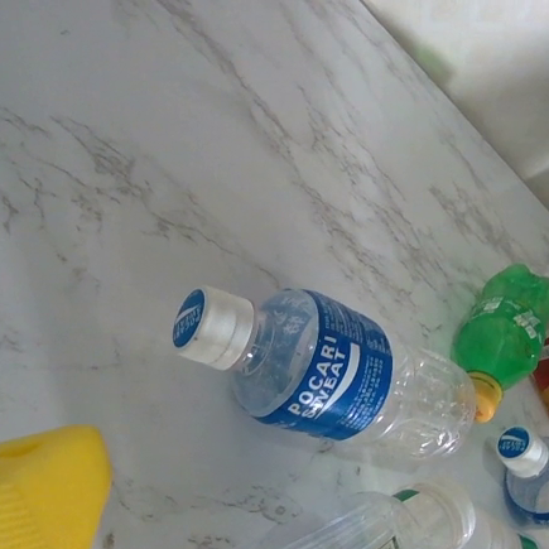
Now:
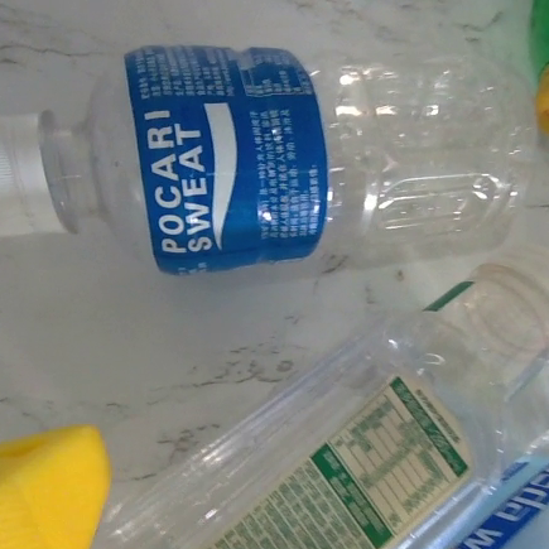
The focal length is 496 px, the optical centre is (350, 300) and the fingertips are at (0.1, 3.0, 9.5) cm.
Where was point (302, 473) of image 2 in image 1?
out of view
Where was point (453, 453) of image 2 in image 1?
out of view
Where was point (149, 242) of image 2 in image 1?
[283, 401]
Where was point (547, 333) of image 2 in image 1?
[454, 539]
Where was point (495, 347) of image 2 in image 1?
[431, 538]
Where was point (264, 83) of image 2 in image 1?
[374, 342]
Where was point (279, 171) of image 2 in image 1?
[368, 390]
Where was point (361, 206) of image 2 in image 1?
[388, 425]
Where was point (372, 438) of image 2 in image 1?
out of view
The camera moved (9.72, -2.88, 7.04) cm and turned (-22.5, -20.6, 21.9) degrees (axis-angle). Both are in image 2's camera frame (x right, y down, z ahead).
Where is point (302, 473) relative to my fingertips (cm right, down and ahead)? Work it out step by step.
In image 1: out of view, so can't triangulate
Depth by eye ≈ 11.0 cm
Right of the camera = (x − centre x) × depth / focal length = (302 − 350) × 11.0 / 496 = -1.1 cm
Down from the camera = (y − centre y) × depth / focal length = (473 − 300) × 11.0 / 496 = 3.8 cm
From the fingertips = (right, down, depth) − fingertips = (-1.1, 3.8, 11.0) − (0.1, 3.0, 9.5) = (-1.2, 0.8, 1.5) cm
Would the fingertips close on that exact spot? maybe
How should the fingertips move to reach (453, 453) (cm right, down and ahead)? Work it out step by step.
In image 1: out of view, so can't triangulate
Depth by eye ≈ 12.3 cm
Right of the camera = (x − centre x) × depth / focal length = (453 − 350) × 12.3 / 496 = 2.6 cm
Down from the camera = (y − centre y) × depth / focal length = (453 − 300) × 12.3 / 496 = 3.8 cm
From the fingertips = (right, down, depth) − fingertips = (2.6, 3.8, 12.3) − (0.1, 3.0, 9.5) = (2.5, 0.8, 2.8) cm
Would the fingertips close on that exact spot? no
